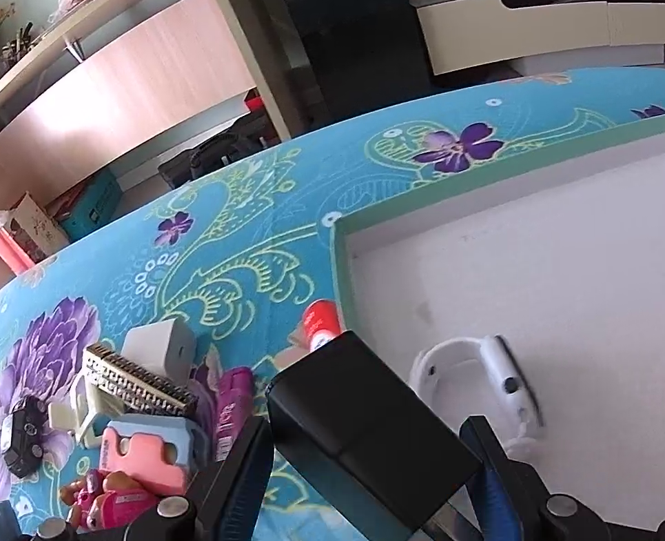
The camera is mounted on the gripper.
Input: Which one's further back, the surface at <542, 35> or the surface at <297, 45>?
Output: The surface at <297, 45>.
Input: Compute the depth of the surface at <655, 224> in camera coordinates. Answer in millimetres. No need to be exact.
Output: 190 millimetres.
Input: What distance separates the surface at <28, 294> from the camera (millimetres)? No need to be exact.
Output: 426 millimetres.
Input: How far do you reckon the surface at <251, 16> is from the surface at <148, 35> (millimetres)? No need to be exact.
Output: 447 millimetres.
